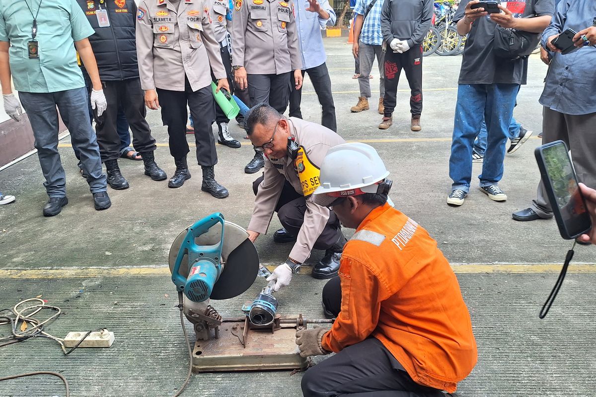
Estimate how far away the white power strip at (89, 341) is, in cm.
251.8
